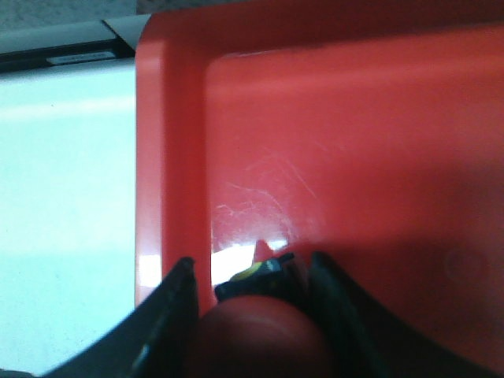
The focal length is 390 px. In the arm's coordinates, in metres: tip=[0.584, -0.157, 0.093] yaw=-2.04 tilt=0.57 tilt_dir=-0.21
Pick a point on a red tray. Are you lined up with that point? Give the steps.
Red tray: at (354, 158)
Where the gripper would land: (259, 286)
Error right in the image ≈ 0.037 m
Error up in the image ≈ 0.053 m
Image right, in the arm's axes = (cos(yaw), sin(yaw)) = (cos(-2.04), sin(-2.04)) = (-0.452, -0.892)
Image up, in the arm's axes = (-sin(yaw), cos(yaw)) = (0.892, -0.452)
Move = error right * image right + error up * image up = 0.037 * (-0.452, -0.892) + 0.053 * (0.892, -0.452) = (0.031, -0.057) m
New position = tip + move = (0.584, -0.157) + (0.031, -0.057) = (0.615, -0.214) m
Distance to move = sqrt(0.031^2 + (-0.057)^2) = 0.065 m
Lined up (within 0.02 m)? 0.065 >= 0.02, so no
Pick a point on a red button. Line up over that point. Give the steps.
Red button: at (264, 338)
Where the gripper would land: (259, 286)
Error right in the image ≈ 0.005 m
Error up in the image ≈ -0.010 m
Image right, in the arm's axes = (cos(yaw), sin(yaw)) = (cos(-2.04), sin(-2.04)) = (-0.452, -0.892)
Image up, in the arm's axes = (-sin(yaw), cos(yaw)) = (0.892, -0.452)
Move = error right * image right + error up * image up = 0.005 * (-0.452, -0.892) + (-0.010) * (0.892, -0.452) = (-0.011, 0.000) m
New position = tip + move = (0.584, -0.157) + (-0.011, 0.000) = (0.573, -0.157) m
Distance to move = sqrt((-0.011)^2 + 0.000^2) = 0.011 m
Lined up before moving (within 0.02 m)? 0.011 < 0.02, so yes
